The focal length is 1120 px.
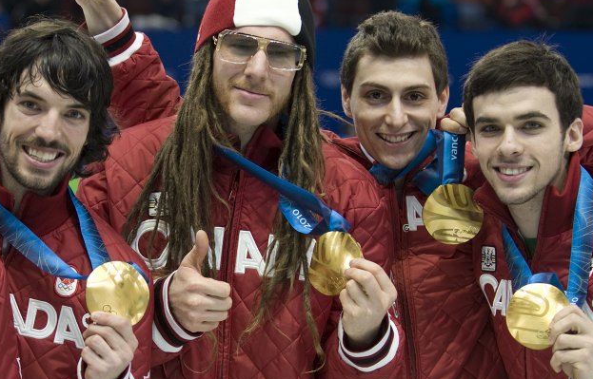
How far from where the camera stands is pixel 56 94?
7.87ft

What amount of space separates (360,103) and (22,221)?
947 millimetres

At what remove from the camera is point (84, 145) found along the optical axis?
2.49m

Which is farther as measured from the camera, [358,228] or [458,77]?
[458,77]

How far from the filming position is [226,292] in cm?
233

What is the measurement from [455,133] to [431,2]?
11.1m

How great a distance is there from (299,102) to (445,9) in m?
11.6

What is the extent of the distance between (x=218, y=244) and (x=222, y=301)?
0.30 meters

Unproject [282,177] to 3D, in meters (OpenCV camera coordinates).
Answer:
(-0.03, -0.03, 2.65)

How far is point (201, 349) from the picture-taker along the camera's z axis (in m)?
2.57

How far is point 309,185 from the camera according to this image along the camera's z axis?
2.63 meters

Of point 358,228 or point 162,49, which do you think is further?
point 162,49

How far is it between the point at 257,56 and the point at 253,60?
0.01 metres

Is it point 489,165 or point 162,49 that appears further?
point 162,49

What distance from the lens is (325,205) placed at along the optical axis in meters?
2.55

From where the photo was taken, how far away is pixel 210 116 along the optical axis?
106 inches

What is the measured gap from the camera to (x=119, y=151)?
2734 millimetres

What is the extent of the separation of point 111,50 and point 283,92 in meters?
0.61

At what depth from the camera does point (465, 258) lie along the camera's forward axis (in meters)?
2.88

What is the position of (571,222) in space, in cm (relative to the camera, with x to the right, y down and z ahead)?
(63, 8, 263)

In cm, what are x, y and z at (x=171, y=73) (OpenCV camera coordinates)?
(-137, -128, 1231)
